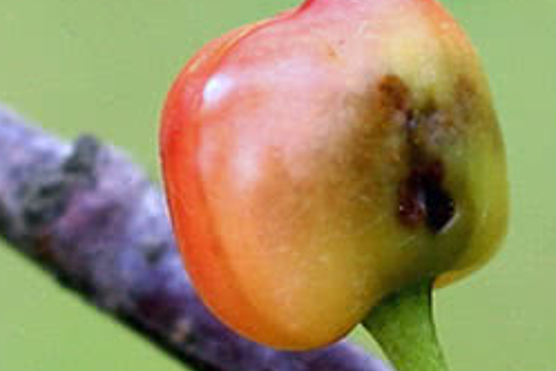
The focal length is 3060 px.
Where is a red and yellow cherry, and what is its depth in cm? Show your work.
Location: (333, 162)
Edges: (213, 309), (449, 14)
Apparent size = √((449 − 213)² + (309 − 14)²) = 378 px
True size ≈ 1.7 cm
Depth = focal length × true size ÷ apparent size = 3060 × 1.7 ÷ 378 = 13.8 cm
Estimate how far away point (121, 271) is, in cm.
16.9
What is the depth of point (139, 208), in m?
0.173
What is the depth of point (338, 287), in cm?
14.1
